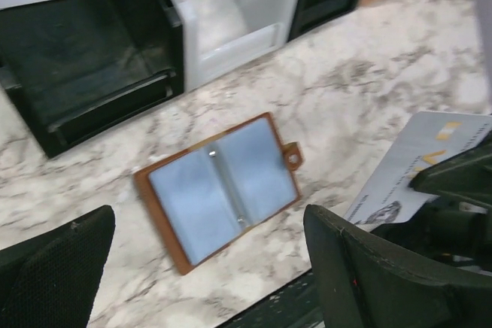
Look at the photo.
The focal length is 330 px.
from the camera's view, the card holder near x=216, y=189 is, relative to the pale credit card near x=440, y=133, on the left.
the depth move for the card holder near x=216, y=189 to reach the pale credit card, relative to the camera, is closer
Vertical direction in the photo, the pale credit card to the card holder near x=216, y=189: down.
